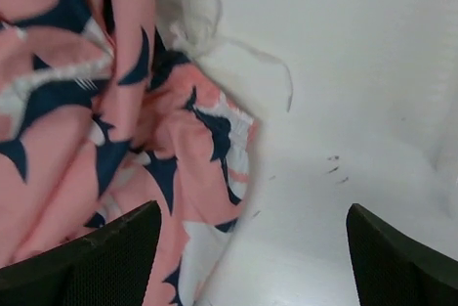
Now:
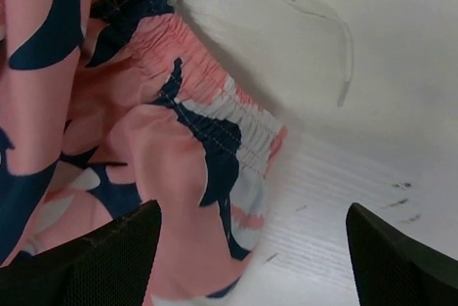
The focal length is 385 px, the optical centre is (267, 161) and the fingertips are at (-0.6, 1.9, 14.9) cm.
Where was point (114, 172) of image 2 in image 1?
[159, 152]
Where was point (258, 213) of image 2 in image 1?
[243, 172]
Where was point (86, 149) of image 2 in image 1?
[141, 142]
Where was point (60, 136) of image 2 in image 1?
[134, 127]
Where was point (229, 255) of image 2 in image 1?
[228, 199]
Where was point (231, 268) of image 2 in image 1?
[230, 209]
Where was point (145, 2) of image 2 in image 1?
[176, 60]
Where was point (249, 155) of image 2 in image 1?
[236, 137]
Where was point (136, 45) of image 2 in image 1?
[170, 81]
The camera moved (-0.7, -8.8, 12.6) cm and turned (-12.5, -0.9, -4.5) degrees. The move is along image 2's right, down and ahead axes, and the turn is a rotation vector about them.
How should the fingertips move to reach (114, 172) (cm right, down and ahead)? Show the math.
Match in image 1: (159, 152)
Lens distortion: small
With the camera's turn undone = (159, 152) rotated by (12.5, 0.9, 4.5) degrees = (167, 58)
Parallax in y = 58 − 172 = -114 px
Pixels from centre = 58 − 161 = -103 px
Depth = (focal length × move down − pixels from centre × move ahead) ÷ parallax = (385 × (-8.8) − (-103) × 12.6) ÷ (-114) = (-3388 − (-1297.8)) ÷ (-114) = -2090.2 ÷ (-114) = 18.3 cm
Right of the camera = (x − centre x) × depth ÷ focal length = (114 − 267) × 18.3 ÷ 385 = -7.3 cm
Down from the camera = (y − centre y) × depth ÷ focal length = (172 − 161) × 18.3 ÷ 385 = 0.5 cm
Offset = (right, down, depth) − fingertips = (-7.3, 0.5, 18.3) − (-0.6, 1.9, 14.9) = (-6.7, -1.4, 3.4) cm
Between the fingers? no
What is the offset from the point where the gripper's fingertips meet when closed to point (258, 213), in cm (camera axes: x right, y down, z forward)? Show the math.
Match in image 1: (243, 172)
Lens distortion: small
With the camera's turn undone = (243, 172) rotated by (12.5, 0.9, 4.5) degrees = (251, 85)
Parallax in y = 85 − 213 = -128 px
Pixels from centre = 85 − 161 = -76 px
Depth = (focal length × move down − pixels from centre × move ahead) ÷ parallax = (385 × (-8.8) − (-76) × 12.6) ÷ (-128) = (-3388 − (-957.6)) ÷ (-128) = -2430.4 ÷ (-128) = 19.0 cm
Right of the camera = (x − centre x) × depth ÷ focal length = (258 − 267) × 19.0 ÷ 385 = -0.4 cm
Down from the camera = (y − centre y) × depth ÷ focal length = (213 − 161) × 19.0 ÷ 385 = 2.6 cm
Offset = (right, down, depth) − fingertips = (-0.4, 2.6, 19.0) − (-0.6, 1.9, 14.9) = (0.2, 0.7, 4.1) cm
Between the fingers? no
